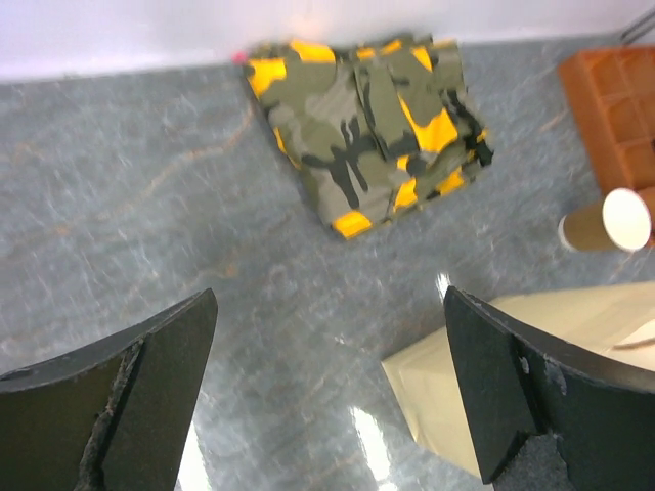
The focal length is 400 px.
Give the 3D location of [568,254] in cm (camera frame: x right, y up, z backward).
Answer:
(37.8, -1.2, -64.0)

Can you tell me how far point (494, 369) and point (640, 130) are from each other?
2.609 feet

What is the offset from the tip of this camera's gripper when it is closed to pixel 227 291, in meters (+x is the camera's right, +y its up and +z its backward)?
(-0.122, -0.033, -0.322)

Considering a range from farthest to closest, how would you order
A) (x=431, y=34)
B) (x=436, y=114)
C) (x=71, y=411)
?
(x=431, y=34), (x=436, y=114), (x=71, y=411)

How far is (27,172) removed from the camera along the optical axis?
0.429m

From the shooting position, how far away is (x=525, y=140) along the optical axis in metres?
0.656

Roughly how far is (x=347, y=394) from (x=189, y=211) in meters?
0.292

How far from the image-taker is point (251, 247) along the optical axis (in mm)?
488

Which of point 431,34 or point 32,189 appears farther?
point 431,34

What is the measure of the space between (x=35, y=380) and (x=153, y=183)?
44.0 cm

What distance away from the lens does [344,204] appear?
488mm

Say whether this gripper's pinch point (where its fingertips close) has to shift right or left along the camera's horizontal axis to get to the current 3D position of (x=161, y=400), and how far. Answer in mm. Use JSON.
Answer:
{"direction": "left", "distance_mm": 42}

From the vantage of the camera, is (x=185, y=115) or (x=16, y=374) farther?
(x=185, y=115)

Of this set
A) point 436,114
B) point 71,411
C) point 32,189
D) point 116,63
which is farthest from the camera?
point 436,114

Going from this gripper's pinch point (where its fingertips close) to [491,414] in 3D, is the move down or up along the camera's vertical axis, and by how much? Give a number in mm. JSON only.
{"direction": "down", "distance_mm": 26}

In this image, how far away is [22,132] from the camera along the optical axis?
435 mm

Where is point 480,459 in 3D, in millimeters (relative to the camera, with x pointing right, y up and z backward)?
(42, -61, -113)

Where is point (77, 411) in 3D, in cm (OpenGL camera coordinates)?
(-4.4, -2.9, -6.9)

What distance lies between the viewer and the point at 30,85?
445 mm

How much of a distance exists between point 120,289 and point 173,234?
0.271 feet

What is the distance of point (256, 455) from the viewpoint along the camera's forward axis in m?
0.447

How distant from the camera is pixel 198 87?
504 millimetres

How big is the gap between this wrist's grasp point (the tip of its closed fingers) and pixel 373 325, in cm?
38.1

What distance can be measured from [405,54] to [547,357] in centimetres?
55.7

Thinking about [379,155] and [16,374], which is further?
[379,155]

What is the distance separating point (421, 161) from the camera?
53.4 cm

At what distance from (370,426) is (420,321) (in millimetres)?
147
